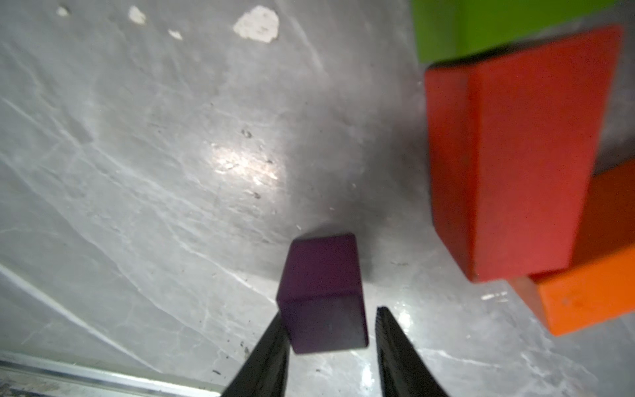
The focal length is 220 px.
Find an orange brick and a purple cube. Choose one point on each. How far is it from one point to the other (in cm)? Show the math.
Orange brick: pixel (574, 298), depth ≈ 7.3 cm
Purple cube: pixel (320, 295), depth ≈ 7.4 cm
Difference in the image plane ≈ 8.4 cm
Depth difference = 7.4 - 7.3 = 0.1 cm
Straight-line distance = sqrt(difference in the image plane^2 + depth difference^2) = sqrt(8.4^2 + 0.1^2) = 8.4 cm
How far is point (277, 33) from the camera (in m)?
0.07
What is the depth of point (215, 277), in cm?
10.9
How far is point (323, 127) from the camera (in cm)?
7.9
